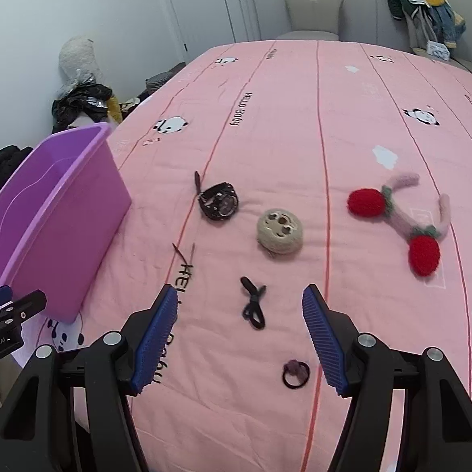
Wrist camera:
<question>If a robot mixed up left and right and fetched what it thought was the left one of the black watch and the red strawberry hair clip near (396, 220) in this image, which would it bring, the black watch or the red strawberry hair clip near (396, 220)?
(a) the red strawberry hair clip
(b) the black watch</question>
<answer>(a) the red strawberry hair clip</answer>
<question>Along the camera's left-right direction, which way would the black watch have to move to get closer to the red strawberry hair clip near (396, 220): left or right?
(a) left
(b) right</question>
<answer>(b) right</answer>
